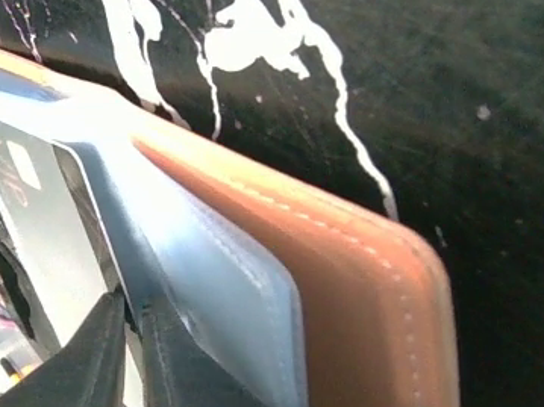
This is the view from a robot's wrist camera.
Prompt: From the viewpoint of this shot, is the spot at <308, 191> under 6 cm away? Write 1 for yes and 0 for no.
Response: 0

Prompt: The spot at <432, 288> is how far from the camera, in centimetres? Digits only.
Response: 7.2

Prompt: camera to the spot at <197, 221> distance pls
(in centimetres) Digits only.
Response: 9.6

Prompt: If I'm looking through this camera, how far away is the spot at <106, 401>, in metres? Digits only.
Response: 0.084

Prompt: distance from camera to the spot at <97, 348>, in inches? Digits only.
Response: 4.0

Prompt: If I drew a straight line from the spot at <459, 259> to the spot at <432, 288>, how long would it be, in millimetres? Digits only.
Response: 6

